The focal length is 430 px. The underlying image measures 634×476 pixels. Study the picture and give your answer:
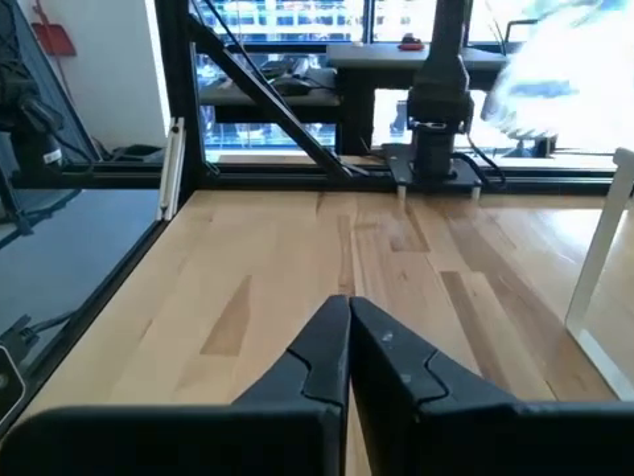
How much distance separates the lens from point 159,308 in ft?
1.252

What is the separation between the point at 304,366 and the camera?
0.223 ft

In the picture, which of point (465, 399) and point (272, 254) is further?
point (272, 254)

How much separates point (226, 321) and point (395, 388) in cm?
31.7

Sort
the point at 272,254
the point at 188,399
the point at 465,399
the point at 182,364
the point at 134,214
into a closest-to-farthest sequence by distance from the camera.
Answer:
the point at 465,399 < the point at 188,399 < the point at 182,364 < the point at 272,254 < the point at 134,214

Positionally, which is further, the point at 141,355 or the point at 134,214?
the point at 134,214

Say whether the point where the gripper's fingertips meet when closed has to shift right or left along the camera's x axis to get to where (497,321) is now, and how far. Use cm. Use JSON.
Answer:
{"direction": "right", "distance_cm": 14.7}

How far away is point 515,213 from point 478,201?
0.054m

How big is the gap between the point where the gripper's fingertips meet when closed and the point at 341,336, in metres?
0.029

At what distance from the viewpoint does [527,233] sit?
52.1 centimetres

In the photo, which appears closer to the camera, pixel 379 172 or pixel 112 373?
pixel 112 373

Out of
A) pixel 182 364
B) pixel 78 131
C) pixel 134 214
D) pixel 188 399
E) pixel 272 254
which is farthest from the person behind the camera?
pixel 78 131

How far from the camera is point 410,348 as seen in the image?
76 millimetres

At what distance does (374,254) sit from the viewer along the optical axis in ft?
1.562

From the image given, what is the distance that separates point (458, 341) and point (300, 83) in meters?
0.813

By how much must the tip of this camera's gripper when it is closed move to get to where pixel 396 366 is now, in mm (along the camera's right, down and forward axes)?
(4, 2, -41)

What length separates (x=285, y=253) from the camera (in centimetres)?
47.4

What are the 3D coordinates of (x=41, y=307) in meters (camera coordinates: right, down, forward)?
(-0.247, 0.062, 0.377)

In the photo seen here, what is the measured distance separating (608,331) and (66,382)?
42.9 centimetres

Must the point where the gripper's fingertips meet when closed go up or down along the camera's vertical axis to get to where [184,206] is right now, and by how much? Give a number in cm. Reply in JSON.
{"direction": "up", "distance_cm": 6.2}

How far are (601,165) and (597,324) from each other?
0.454 metres

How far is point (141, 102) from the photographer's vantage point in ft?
9.870

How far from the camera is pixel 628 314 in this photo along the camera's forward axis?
0.380 meters

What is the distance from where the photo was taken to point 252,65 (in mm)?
610

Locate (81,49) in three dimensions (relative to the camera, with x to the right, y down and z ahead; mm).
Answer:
(-1583, -1263, 2822)

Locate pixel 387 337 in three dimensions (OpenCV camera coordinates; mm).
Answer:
(13, 19, 80)

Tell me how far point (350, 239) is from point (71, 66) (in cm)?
313.2
